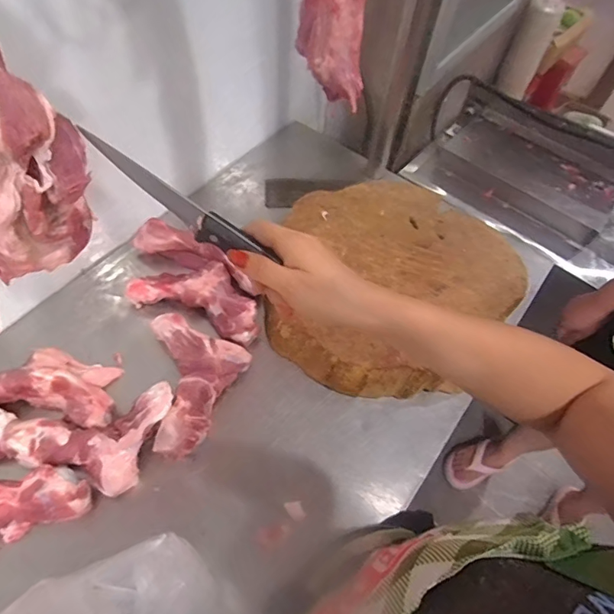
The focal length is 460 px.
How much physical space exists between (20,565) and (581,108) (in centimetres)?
258.6

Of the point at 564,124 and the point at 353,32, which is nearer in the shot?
the point at 353,32

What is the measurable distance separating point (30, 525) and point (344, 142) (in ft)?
4.25

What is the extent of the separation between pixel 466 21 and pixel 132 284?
44.88 inches

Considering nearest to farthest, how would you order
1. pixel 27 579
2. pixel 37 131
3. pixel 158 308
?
pixel 37 131
pixel 27 579
pixel 158 308

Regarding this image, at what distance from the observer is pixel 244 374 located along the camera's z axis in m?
0.91

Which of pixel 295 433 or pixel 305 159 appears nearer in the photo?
pixel 295 433

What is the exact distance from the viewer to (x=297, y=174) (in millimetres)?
1358

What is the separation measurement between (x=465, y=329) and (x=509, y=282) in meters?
0.62

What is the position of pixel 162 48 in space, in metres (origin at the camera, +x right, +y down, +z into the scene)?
(-0.269, -0.481, 0.855)

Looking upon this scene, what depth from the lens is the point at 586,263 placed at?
3.864ft

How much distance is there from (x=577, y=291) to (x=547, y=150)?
40.8 cm

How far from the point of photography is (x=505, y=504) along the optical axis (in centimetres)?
143.8

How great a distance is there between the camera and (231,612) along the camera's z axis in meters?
0.56

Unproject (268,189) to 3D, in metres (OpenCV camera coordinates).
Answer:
(-0.098, -0.297, 1.166)

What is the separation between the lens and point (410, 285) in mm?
936

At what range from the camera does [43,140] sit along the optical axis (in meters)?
0.39

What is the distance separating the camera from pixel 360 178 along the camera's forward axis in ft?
4.02

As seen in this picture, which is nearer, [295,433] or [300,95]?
[295,433]

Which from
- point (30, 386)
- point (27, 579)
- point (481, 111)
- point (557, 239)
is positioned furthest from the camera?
point (481, 111)

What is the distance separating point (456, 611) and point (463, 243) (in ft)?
2.80

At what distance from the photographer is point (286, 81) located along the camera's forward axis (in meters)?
1.22

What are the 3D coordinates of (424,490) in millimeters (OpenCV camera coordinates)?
(371, 577, 1444)
